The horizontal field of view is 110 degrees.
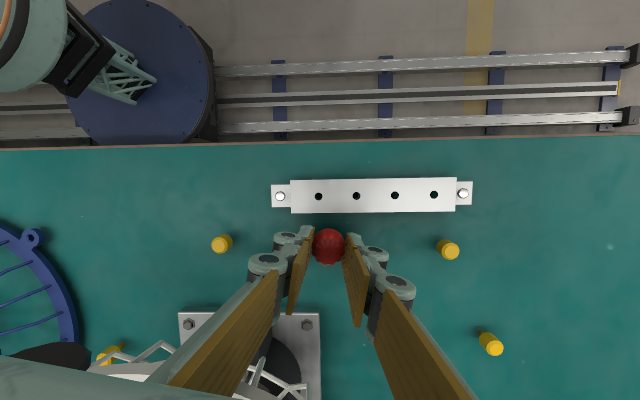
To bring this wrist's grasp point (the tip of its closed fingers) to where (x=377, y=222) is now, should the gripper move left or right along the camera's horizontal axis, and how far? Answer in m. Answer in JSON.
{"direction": "right", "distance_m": 0.052}

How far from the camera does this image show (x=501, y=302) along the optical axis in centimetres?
23.5

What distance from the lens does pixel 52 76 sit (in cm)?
51.0

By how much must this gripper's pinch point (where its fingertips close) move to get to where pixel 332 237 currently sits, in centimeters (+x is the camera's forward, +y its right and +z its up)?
(0.7, 0.4, 1.3)

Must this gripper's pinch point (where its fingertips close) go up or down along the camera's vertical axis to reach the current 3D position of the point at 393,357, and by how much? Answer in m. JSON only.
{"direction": "down", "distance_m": 0.018}

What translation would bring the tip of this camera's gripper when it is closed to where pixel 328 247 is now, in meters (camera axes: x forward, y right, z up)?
(0.005, 0.001, 0.005)

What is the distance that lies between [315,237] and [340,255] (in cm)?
2.7

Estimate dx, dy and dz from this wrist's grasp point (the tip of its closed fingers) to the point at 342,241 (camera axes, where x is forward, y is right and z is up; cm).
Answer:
(1.1, 1.4, 0.9)

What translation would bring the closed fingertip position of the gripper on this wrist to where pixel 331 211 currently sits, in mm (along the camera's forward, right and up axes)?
(23, 4, 35)

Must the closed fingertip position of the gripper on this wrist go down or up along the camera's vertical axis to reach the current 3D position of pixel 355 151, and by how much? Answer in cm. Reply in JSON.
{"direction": "up", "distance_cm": 9.4}

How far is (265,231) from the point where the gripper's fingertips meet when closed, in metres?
0.08

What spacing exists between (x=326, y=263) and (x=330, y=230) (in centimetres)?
3.0

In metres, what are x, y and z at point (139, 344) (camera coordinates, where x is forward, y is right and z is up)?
(0.258, -0.205, -0.164)

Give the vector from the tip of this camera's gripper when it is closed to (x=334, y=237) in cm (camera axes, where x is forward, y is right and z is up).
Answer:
(0.8, 0.6, 1.3)

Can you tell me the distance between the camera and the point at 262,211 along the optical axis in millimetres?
235

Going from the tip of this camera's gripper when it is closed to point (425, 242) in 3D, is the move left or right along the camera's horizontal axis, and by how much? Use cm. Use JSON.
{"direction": "right", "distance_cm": 10.1}

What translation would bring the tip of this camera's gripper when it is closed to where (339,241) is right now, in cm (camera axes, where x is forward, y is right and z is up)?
(0.8, 1.1, 0.9)

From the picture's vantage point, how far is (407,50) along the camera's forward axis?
93.2cm

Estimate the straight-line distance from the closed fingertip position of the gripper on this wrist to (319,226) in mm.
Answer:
44

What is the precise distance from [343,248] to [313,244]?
2.7 centimetres
